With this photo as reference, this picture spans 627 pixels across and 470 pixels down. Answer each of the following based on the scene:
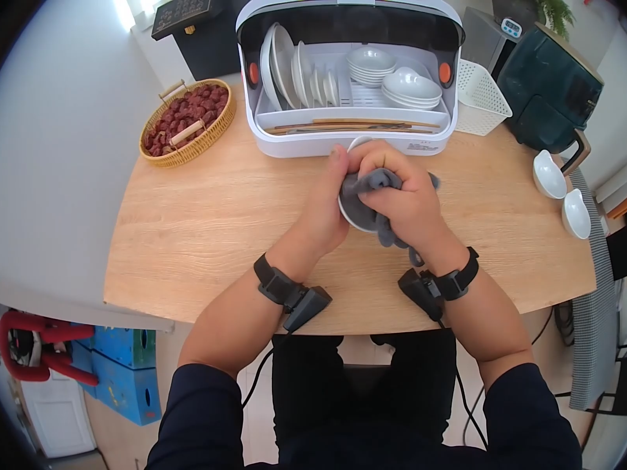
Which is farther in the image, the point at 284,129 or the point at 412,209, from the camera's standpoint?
the point at 284,129

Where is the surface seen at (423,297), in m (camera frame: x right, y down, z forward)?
(0.144, 0.083, 0.286)

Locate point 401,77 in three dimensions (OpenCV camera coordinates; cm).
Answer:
(16.1, -30.1, 36.3)

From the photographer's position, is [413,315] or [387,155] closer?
[387,155]

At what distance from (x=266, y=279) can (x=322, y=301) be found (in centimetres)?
7.4

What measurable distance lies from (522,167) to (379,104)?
35.9 centimetres

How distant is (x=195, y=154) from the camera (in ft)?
1.52

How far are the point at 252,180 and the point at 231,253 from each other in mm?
141

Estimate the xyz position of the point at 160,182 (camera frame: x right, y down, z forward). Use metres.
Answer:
(-0.351, -0.118, 0.458)

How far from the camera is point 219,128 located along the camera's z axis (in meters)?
0.46

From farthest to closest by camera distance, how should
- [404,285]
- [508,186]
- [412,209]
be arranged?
[508,186] → [404,285] → [412,209]

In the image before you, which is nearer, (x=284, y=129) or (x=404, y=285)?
(x=404, y=285)

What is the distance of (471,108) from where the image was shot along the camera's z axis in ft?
1.12

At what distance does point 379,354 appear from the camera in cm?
97.1

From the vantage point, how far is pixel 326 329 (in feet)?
1.06

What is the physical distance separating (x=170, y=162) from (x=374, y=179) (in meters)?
0.46

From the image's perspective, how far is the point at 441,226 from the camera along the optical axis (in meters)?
0.23

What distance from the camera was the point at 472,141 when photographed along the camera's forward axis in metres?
0.41

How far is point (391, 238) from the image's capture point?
259 mm

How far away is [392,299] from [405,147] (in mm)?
248

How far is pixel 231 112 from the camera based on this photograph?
0.48 m

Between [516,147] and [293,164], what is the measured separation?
522 mm

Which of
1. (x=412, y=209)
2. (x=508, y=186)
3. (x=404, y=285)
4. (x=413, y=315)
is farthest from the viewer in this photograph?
(x=508, y=186)
